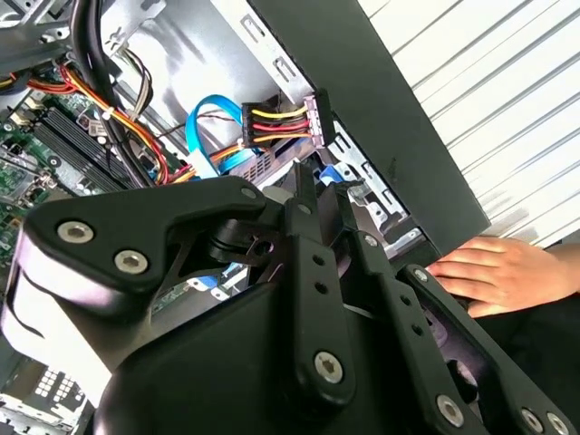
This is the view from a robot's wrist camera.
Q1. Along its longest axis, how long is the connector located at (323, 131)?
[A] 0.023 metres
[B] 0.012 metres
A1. A

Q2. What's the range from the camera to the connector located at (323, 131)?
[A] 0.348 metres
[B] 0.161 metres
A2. B

